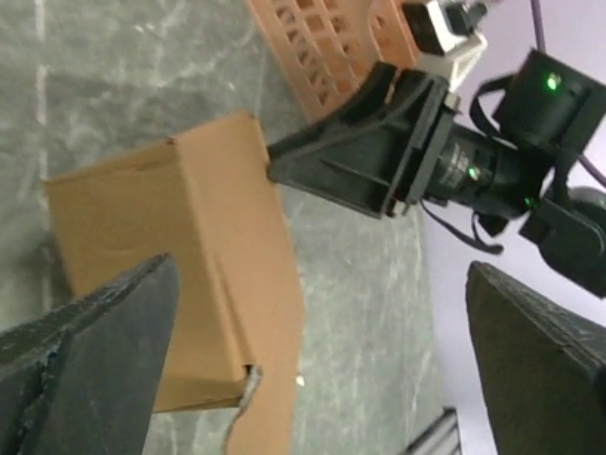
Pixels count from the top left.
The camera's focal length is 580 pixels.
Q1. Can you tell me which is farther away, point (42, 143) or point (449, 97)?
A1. Point (449, 97).

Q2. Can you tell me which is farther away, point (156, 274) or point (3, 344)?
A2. Point (156, 274).

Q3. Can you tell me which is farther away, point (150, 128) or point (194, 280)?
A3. Point (150, 128).

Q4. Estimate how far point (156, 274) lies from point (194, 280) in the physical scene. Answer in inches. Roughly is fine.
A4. Roughly 3 inches.

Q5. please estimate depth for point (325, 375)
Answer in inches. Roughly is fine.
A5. Roughly 20 inches.

